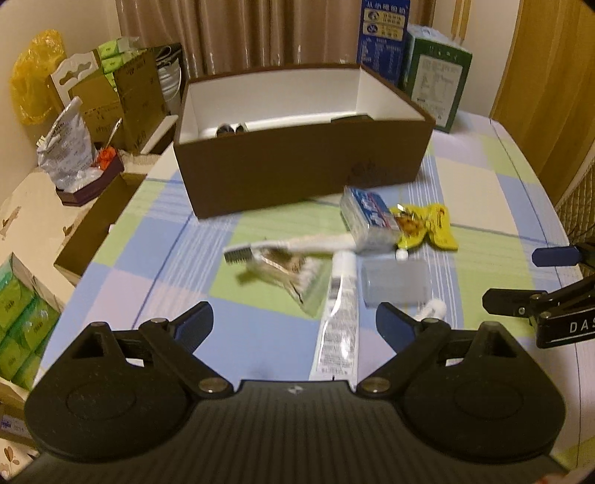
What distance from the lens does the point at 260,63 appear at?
129.7 cm

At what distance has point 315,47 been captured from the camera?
1.207 meters

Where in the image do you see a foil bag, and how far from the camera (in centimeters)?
(67, 145), 73.1 centimeters

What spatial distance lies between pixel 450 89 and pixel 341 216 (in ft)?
1.221

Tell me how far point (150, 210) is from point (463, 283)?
1.419ft

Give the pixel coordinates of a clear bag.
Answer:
(294,276)

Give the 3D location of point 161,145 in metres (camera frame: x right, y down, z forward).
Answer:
(-0.634, -0.438, 1.163)

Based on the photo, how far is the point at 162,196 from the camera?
0.382m

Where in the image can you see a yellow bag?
[34, 89]

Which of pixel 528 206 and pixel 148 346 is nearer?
pixel 148 346

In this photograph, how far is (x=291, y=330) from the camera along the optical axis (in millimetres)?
261

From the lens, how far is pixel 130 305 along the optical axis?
0.268 metres

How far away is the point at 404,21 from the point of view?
0.358m

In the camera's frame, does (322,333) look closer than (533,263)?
Yes

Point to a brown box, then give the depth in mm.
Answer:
(298, 164), 323 mm

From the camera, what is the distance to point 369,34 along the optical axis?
401 millimetres

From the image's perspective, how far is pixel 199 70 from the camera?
131.6 cm

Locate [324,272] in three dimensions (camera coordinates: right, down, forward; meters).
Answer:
(0.032, 0.038, 0.301)

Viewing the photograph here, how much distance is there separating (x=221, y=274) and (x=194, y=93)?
1.106 ft

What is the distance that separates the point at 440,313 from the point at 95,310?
1.254 feet

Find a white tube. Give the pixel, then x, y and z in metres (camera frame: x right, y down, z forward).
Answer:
(338, 317), at (0.041, 0.075, 0.253)

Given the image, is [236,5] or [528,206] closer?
[528,206]
